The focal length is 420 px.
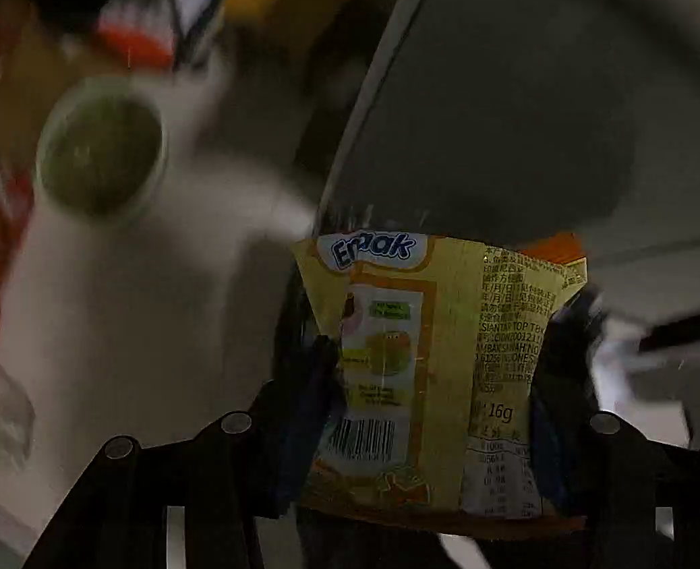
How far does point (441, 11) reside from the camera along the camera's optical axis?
194 millimetres

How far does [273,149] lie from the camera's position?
786 mm

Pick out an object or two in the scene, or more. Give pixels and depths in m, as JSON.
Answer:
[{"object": "yellow snack wrapper", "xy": [419, 367], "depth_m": 0.091}, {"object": "green cup", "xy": [102, 148], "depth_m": 0.688}]

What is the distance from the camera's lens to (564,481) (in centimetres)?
6.2

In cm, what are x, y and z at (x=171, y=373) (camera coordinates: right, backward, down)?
(-34.7, -73.7, 17.3)

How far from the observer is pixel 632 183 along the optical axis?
0.287 meters

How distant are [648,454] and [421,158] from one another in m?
0.396

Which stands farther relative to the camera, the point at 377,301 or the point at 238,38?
the point at 238,38

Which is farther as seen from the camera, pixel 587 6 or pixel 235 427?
pixel 587 6

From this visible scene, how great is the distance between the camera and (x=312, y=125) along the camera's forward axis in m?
0.800

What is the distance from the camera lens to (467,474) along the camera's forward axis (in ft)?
0.267

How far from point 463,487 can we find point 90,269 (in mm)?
841

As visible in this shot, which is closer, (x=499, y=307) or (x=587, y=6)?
(x=499, y=307)

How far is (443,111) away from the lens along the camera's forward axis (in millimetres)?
306

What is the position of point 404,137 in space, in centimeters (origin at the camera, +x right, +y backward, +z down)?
(5.0, -37.9, -14.1)

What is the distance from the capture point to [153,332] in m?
0.733

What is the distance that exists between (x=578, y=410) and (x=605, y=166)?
288 mm

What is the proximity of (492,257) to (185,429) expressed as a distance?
2.616ft
